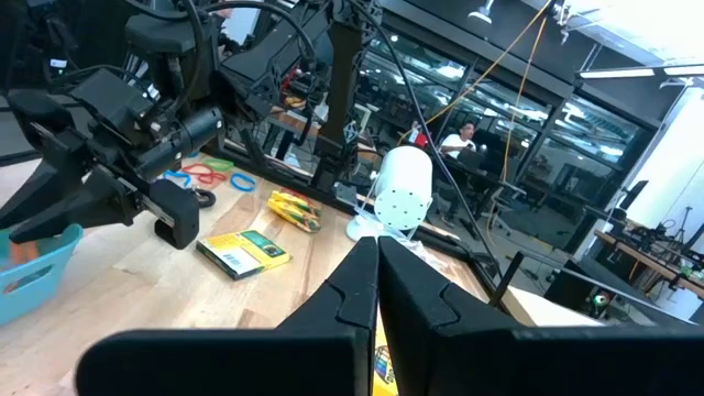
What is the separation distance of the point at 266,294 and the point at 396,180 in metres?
0.320

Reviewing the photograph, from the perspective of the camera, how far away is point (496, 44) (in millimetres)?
3678

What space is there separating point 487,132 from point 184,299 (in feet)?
13.024

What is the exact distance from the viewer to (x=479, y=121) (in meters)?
3.843

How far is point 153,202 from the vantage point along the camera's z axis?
0.297m

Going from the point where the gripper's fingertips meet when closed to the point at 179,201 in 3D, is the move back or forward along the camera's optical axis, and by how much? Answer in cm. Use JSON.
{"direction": "forward", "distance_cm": 19.5}

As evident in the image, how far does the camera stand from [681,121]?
3490 millimetres

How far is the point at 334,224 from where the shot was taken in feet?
2.262

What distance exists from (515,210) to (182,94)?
4253mm

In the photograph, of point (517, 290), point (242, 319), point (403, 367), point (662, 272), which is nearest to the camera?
point (403, 367)

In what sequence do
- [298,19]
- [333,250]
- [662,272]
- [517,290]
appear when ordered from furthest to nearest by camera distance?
1. [662,272]
2. [333,250]
3. [298,19]
4. [517,290]

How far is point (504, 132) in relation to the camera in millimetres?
3857

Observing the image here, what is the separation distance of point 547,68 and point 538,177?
1.148 metres

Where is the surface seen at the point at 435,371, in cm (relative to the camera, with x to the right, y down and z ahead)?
(1.5, 3.0, 6.1)

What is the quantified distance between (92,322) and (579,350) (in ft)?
1.123

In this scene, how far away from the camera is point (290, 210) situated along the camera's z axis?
62.9cm

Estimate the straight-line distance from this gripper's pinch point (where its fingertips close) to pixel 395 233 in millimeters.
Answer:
569

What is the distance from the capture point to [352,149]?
2.431ft

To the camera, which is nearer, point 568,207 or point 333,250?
point 333,250

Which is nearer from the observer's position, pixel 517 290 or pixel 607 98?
pixel 517 290

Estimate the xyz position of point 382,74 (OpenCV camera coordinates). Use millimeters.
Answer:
(358, -1305, 3838)

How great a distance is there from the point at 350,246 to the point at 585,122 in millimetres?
4129

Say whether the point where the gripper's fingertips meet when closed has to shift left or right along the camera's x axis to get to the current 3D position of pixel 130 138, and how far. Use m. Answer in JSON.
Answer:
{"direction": "left", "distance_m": 0.188}

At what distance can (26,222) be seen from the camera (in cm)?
27.2

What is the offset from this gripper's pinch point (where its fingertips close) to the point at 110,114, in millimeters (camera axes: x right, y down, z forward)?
(-194, -81, 165)

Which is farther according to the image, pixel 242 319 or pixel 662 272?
pixel 662 272

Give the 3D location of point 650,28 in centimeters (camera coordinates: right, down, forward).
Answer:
(279.9, -155.7, 329.1)
